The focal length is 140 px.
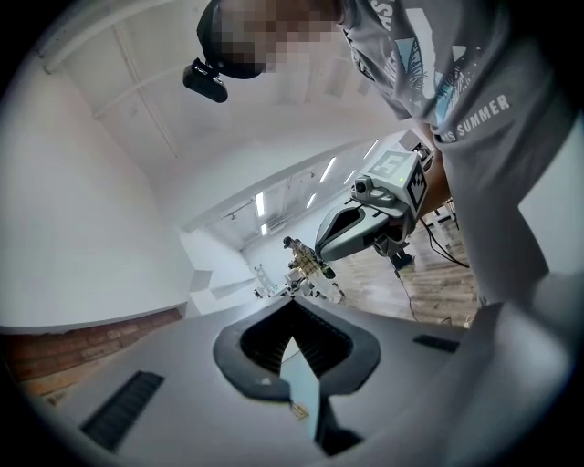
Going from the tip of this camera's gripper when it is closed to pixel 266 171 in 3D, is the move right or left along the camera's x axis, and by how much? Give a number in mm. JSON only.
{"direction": "left", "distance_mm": 324}

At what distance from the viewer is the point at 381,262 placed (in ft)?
9.24

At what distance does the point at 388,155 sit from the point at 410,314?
1.86 meters

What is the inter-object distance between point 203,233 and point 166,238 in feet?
5.58

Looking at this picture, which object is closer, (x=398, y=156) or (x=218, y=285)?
(x=398, y=156)

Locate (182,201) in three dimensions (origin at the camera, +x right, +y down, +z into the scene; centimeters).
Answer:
(-123.3, -35.8, 127.9)

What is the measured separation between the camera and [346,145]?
2.17 meters

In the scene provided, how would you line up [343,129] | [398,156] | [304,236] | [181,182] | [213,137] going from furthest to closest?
[304,236] → [343,129] → [213,137] → [181,182] → [398,156]

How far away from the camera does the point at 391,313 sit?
139.3cm

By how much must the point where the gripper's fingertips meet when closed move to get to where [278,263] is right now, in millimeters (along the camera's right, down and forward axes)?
(-522, 1090, 5000)

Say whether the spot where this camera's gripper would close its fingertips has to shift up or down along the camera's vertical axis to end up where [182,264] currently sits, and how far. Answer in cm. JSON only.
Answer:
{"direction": "down", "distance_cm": 22.7}

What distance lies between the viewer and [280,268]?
5066mm

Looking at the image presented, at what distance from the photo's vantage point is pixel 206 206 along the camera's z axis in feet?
4.38

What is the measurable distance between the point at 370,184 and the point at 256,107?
2679mm

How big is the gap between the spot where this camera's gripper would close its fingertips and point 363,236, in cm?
11.0

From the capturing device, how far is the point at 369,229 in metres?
0.16

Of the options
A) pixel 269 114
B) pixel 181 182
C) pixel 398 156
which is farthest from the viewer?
pixel 269 114

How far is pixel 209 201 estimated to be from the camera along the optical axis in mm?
1356

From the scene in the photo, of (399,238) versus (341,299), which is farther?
(341,299)

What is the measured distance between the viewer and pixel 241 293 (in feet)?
9.57

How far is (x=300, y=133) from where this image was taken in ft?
6.32

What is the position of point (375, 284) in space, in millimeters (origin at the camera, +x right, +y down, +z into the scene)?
(1575, 972, 2292)

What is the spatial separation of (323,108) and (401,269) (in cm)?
341.4

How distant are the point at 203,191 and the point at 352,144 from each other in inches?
105.82

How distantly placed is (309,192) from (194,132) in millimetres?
4325

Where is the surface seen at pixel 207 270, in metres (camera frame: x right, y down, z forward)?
(-0.888, 0.394, 1.285)
